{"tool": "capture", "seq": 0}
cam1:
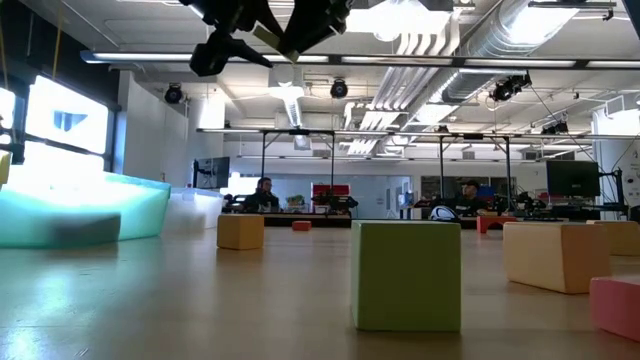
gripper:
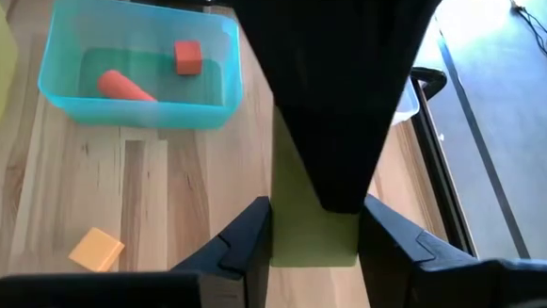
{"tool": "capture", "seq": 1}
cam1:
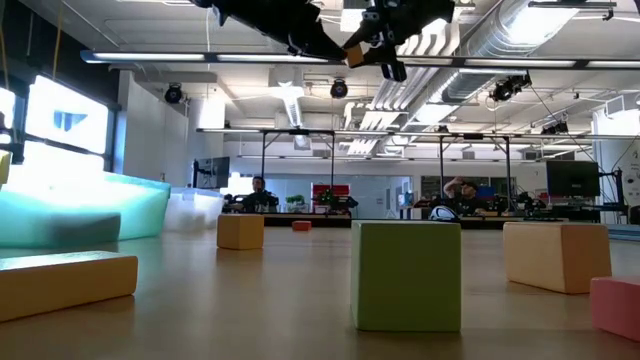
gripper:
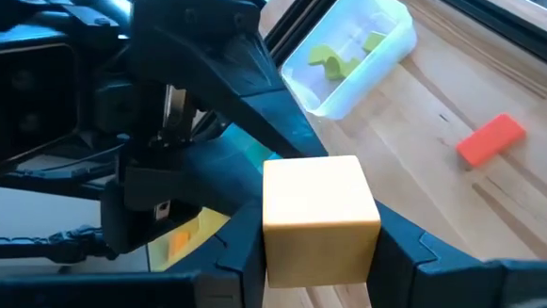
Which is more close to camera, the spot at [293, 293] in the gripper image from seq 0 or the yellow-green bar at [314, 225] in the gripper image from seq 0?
the yellow-green bar at [314, 225] in the gripper image from seq 0

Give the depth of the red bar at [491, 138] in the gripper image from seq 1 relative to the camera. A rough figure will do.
33 centimeters

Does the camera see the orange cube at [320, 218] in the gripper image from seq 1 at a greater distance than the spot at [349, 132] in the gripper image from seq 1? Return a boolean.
false

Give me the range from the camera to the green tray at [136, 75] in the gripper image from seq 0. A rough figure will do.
38 centimeters

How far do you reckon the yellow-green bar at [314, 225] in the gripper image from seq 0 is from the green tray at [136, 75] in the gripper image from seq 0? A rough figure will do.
36 centimeters

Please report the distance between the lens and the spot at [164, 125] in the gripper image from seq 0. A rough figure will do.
36 centimeters

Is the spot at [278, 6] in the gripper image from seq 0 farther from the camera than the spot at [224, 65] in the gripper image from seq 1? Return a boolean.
false

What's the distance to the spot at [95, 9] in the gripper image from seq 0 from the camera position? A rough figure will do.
34 centimeters

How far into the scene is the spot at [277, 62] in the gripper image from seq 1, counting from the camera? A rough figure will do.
62 centimeters

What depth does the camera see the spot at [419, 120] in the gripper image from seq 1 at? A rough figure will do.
40 centimeters

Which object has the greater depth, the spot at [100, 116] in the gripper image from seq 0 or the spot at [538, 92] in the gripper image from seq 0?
the spot at [538, 92] in the gripper image from seq 0

